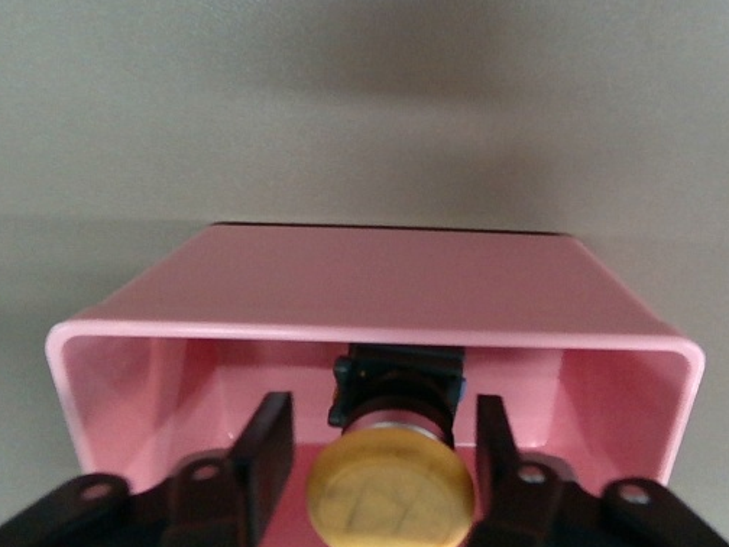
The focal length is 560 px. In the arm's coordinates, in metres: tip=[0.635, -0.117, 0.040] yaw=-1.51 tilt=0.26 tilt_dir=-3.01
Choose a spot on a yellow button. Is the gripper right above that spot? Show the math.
Yellow button: at (389, 488)
Where the gripper would land: (387, 426)
Offset right in the picture ≈ 0.002 m
Offset up in the picture ≈ 0.015 m (as if seen from straight overhead; perspective puts the point's pixel below the landing spot)
Picture right, in the arm's axes = (cos(yaw), sin(yaw)) = (cos(-1.51), sin(-1.51)) = (0.061, -0.998)
Picture up, in the arm's axes = (-sin(yaw), cos(yaw)) = (0.998, 0.061)
Move = offset right × picture right + offset up × picture up = 0.002 × (0.061, -0.998) + 0.015 × (0.998, 0.061) = (0.015, -0.001) m
Target = tip + move = (0.635, -0.117) + (0.015, -0.001) = (0.650, -0.118) m
Distance to move = √(0.015² + (-0.001)²) = 0.015 m
Lined up (within 0.02 m)? 0.015 < 0.02, so yes
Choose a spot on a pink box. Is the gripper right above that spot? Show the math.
Pink box: at (394, 285)
Where the gripper would land: (387, 426)
Offset right in the picture ≈ 0.003 m
Offset up in the picture ≈ 0.047 m
Picture right, in the arm's axes = (cos(yaw), sin(yaw)) = (cos(-1.51), sin(-1.51)) = (0.061, -0.998)
Picture up, in the arm's axes = (-sin(yaw), cos(yaw)) = (0.998, 0.061)
Move = offset right × picture right + offset up × picture up = 0.003 × (0.061, -0.998) + 0.047 × (0.998, 0.061) = (0.047, 0.000) m
Target = tip + move = (0.635, -0.117) + (0.047, 0.000) = (0.682, -0.117) m
Distance to move = √(0.047² + 0.000²) = 0.047 m
Lined up (within 0.02 m)? 0.047 ≥ 0.02, so no
